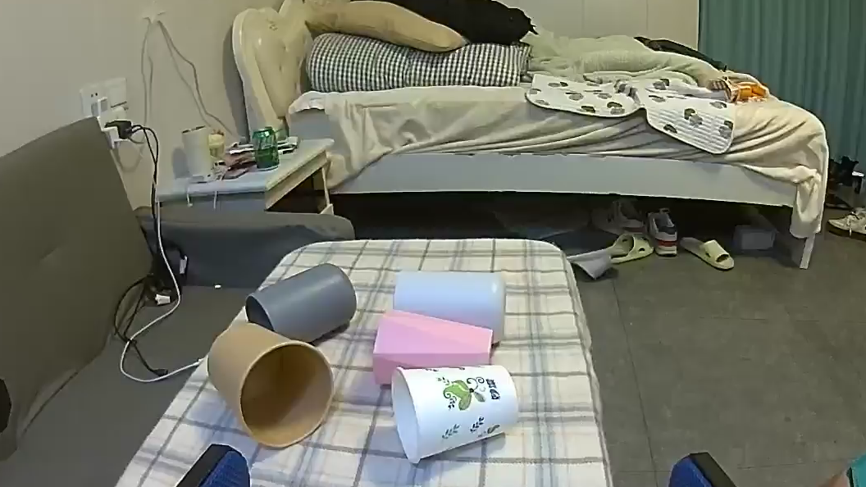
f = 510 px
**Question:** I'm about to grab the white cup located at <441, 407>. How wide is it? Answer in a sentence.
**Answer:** That'd be about 5.8 centimetres.

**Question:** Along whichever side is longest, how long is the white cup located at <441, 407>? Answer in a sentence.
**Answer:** That's around 9.8 centimetres.

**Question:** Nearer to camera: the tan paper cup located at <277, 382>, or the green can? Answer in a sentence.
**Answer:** I'd say the tan paper cup.

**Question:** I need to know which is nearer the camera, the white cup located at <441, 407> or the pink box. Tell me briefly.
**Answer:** the white cup

